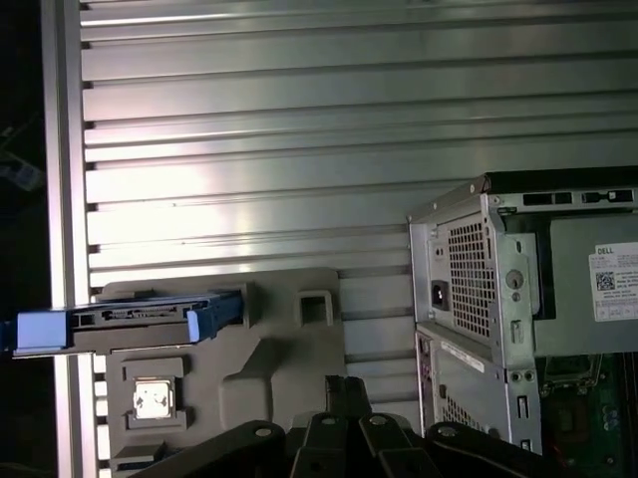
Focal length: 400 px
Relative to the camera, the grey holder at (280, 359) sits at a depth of 14.3 in.
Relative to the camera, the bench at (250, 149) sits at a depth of 14.9 in.
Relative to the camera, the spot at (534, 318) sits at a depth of 8.0 in.
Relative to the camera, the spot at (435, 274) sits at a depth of 13.6 in.
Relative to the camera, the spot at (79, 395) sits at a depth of 14.3 in.
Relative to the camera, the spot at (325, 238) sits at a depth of 14.8 in.
